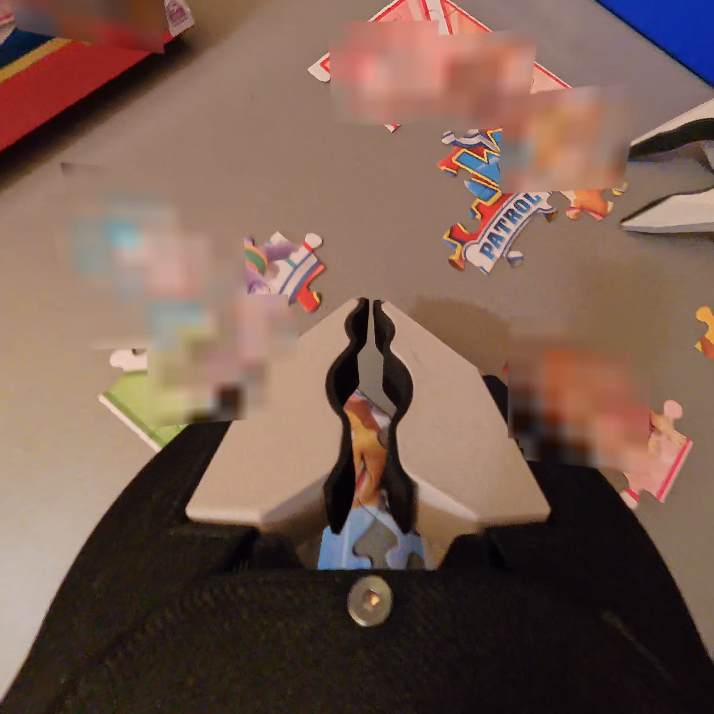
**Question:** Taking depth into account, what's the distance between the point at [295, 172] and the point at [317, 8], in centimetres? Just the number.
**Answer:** 12.8

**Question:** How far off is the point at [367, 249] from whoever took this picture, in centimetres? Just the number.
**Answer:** 20.4

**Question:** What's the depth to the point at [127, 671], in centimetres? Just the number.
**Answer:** 4.7

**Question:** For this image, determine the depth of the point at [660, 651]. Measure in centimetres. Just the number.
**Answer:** 4.8

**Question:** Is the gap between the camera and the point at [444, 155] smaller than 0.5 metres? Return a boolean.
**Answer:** true

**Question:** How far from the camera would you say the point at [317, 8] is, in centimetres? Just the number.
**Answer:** 24.0

